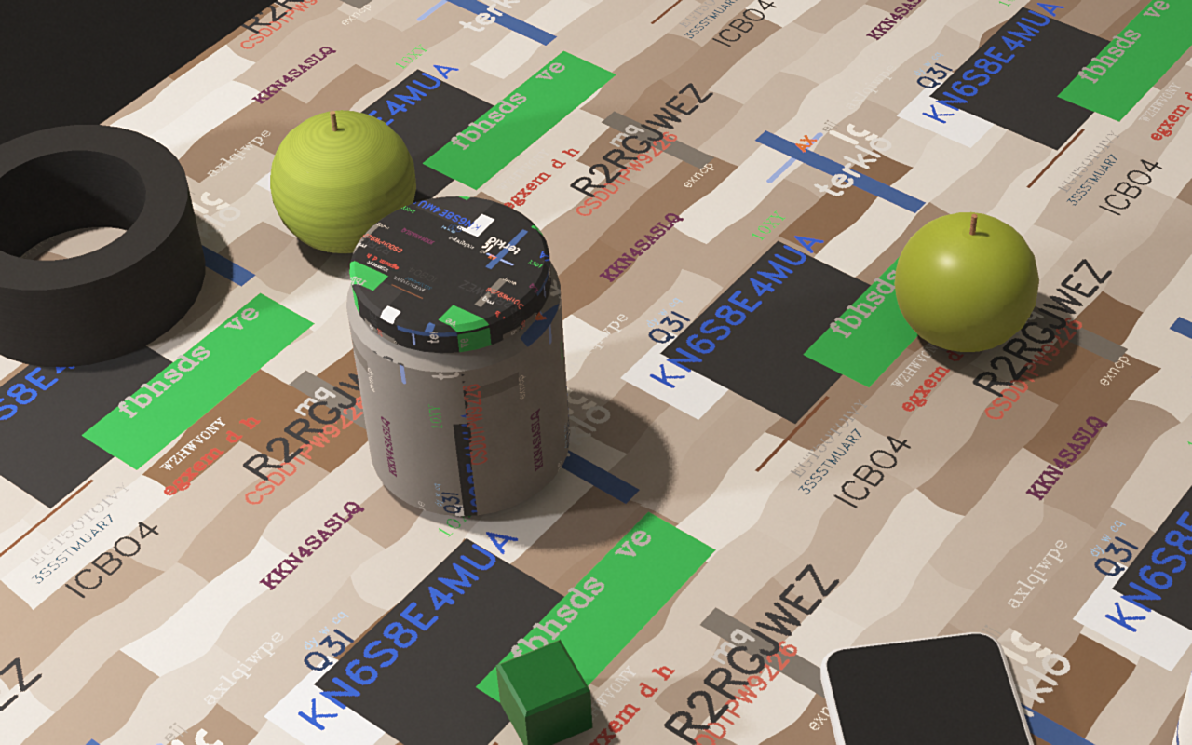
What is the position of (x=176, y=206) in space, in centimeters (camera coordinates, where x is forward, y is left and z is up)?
(97.8, 19.0, 7.5)

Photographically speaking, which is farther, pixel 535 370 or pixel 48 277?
pixel 48 277

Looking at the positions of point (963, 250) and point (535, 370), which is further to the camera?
point (963, 250)

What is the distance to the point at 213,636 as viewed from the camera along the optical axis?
866 mm

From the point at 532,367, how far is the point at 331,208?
0.571 ft

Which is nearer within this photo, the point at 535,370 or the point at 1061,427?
the point at 535,370

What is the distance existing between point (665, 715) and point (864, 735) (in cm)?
7.7

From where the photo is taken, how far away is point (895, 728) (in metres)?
0.813

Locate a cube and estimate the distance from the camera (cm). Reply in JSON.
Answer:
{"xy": [545, 696], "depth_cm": 80.6}

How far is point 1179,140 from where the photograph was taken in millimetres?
1059

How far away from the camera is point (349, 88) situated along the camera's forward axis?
43.76 inches

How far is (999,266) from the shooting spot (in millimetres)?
924

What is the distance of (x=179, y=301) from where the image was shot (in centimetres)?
98.8

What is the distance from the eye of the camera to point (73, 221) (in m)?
1.038

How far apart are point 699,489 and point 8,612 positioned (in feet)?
0.948

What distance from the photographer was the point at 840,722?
81.6 centimetres

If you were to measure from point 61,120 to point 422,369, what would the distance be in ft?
5.683

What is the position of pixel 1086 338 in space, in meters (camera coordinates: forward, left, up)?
(0.966, -0.220, 0.015)
